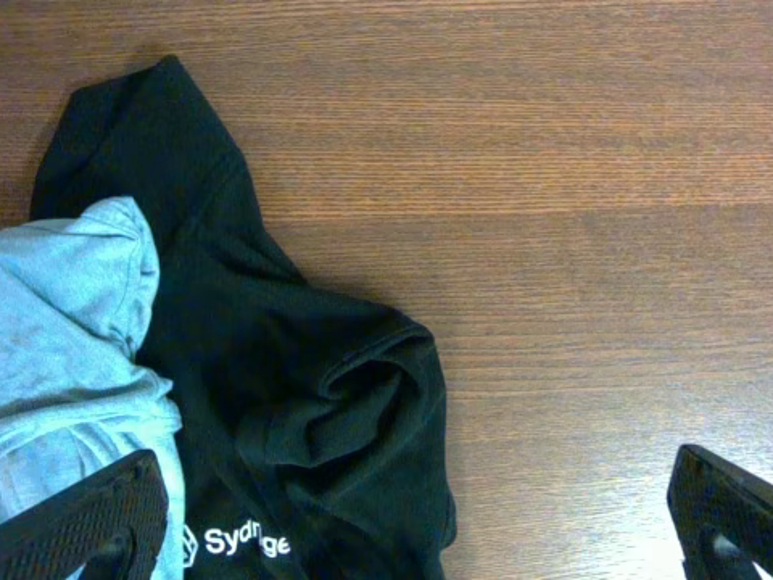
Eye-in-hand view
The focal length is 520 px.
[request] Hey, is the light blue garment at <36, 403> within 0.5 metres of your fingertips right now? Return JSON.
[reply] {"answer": true}
